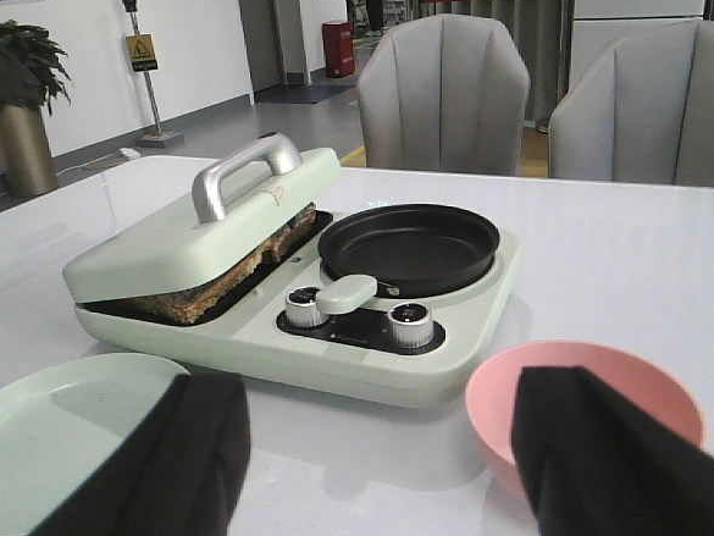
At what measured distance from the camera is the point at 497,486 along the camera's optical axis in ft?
1.260

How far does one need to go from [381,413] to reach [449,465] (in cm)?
7.0

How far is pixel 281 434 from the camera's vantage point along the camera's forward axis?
1.455 ft

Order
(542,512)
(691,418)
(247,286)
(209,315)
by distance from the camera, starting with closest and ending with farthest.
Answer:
(542,512) → (691,418) → (209,315) → (247,286)

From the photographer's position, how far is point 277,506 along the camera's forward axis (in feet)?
1.267

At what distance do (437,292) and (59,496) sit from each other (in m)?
0.299

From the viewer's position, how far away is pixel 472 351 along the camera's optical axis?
41.5cm

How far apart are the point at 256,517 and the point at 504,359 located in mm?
187

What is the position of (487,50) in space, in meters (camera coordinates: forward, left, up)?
(1.692, -0.371, 0.617)

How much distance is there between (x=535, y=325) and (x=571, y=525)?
18.83 inches

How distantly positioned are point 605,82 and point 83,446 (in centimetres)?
115.8

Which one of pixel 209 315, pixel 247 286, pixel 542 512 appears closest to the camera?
pixel 542 512

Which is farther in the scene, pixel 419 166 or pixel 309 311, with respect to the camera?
pixel 419 166

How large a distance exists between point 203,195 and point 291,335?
0.129m

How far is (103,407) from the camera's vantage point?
48.2cm

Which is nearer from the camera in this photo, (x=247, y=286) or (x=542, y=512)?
(x=542, y=512)

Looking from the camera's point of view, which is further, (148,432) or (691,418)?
(691,418)

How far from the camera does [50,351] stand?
57.2cm

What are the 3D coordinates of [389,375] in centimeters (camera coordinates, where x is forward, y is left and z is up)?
(40.7, -2.2, -7.2)

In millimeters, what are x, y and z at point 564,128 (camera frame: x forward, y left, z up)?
(1206, -420, 281)

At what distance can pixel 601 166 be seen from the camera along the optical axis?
1.242 meters

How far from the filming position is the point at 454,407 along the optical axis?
45.1 centimetres

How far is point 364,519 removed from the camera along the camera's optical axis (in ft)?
1.216
